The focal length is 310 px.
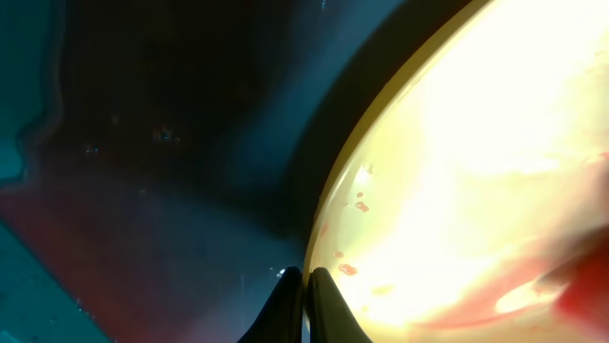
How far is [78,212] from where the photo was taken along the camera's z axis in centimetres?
8.8

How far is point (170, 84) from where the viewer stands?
72 millimetres

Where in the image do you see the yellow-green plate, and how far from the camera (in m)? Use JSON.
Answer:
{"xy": [476, 171], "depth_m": 0.097}

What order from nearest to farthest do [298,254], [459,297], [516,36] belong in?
[516,36] → [298,254] → [459,297]

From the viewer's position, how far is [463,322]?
5.53 inches

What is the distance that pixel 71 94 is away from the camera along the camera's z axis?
0.070m

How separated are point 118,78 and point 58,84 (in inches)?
0.50

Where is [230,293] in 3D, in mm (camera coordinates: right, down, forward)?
(-29, 47, 119)

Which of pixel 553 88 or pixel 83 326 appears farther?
pixel 83 326

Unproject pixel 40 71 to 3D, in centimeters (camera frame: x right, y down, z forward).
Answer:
(-5.8, -2.2, 6.6)

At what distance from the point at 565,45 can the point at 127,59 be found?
109 millimetres

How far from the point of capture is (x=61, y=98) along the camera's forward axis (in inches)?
2.76

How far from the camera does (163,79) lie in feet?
0.234

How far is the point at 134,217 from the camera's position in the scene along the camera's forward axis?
0.302 ft

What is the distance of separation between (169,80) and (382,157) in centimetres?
5.9

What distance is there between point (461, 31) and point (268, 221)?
7.5 cm

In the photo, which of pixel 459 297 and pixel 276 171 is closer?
pixel 276 171

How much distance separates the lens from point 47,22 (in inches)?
2.43
